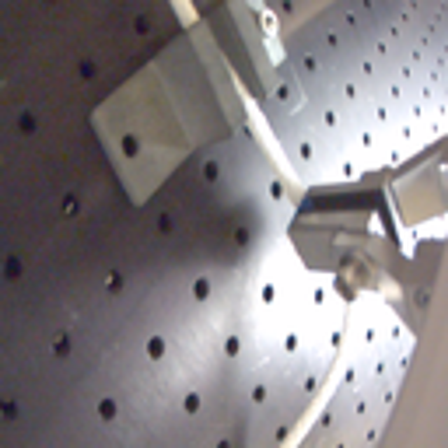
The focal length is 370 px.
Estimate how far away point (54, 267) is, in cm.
10.8
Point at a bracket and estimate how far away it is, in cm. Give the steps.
Location: (176, 106)
Opposite edges: (108, 160), (268, 35)
Apparent size = sqrt((268 - 108)^2 + (160 - 35)^2) = 203 px
Real size: about 6.3 cm
Distance from the camera = focal length * real size / apparent size = 370 * 6.3 / 203 = 11.5 cm
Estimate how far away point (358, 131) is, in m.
0.198
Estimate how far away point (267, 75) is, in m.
0.121
